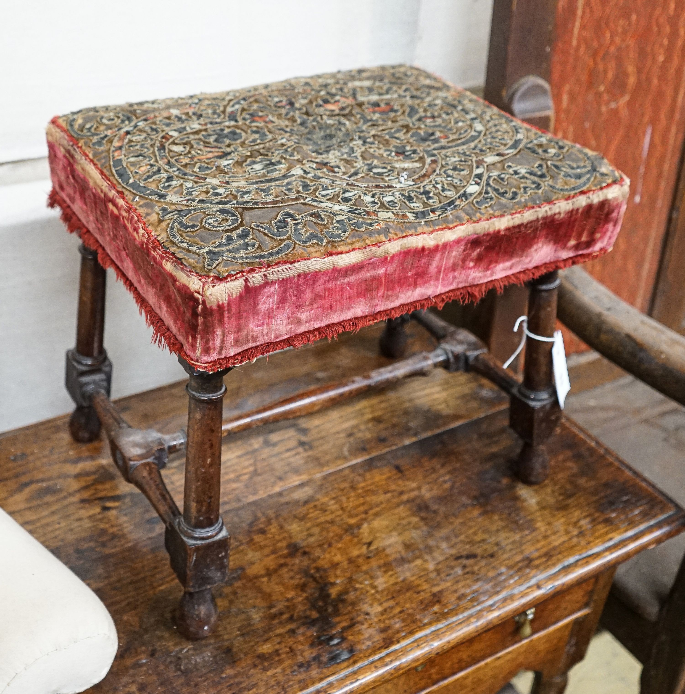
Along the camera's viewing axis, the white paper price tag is 109.3cm out.
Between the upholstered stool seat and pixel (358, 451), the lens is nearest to the upholstered stool seat.
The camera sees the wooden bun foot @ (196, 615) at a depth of 97.6cm.
